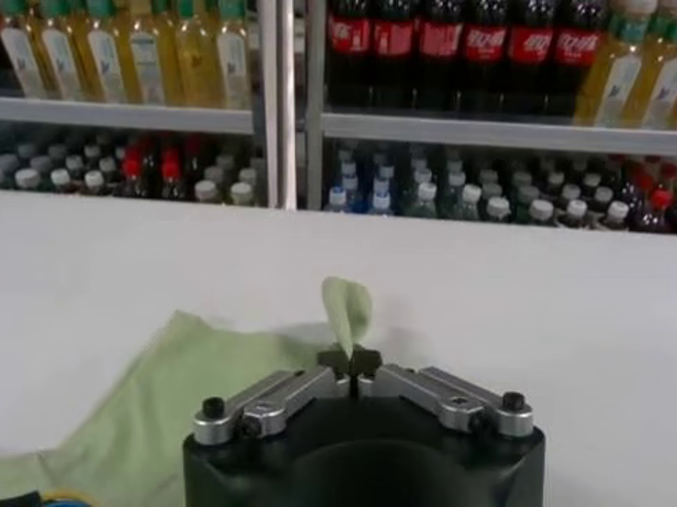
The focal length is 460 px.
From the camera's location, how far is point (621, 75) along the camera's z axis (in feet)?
2.35

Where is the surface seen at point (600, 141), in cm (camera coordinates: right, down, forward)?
(43.5, -18.7, 75.7)

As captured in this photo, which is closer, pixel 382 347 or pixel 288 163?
pixel 382 347

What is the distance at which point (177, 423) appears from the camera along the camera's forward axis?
0.19 metres

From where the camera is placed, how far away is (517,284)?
279 millimetres

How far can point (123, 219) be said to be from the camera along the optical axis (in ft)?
1.06

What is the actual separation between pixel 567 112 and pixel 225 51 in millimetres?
572

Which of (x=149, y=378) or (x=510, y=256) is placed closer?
(x=149, y=378)

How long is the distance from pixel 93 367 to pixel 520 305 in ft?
0.75

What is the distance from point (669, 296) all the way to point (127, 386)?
1.008ft

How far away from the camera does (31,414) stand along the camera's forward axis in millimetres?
192

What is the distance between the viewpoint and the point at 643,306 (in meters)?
0.27

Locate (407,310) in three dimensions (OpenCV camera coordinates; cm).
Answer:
(3.8, 3.2, 25.6)

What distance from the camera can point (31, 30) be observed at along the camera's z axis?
743mm

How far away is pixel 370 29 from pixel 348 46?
0.140 feet

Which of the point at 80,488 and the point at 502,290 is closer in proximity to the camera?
the point at 80,488

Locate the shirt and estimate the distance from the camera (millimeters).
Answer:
(153, 398), 200 millimeters

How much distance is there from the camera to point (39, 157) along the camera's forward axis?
93.1 centimetres
